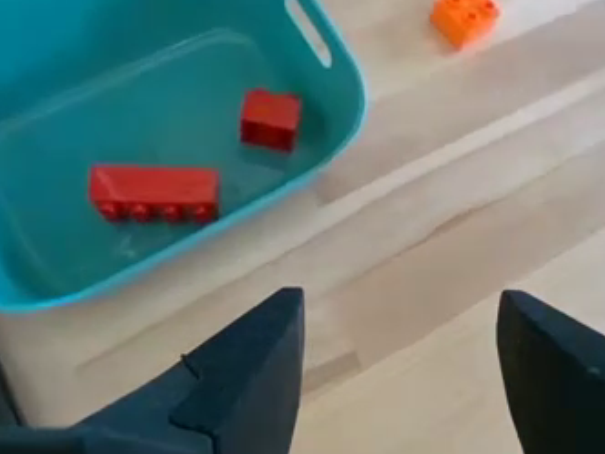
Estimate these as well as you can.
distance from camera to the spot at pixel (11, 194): 345 mm
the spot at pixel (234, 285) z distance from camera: 341 mm
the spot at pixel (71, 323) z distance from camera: 329 mm
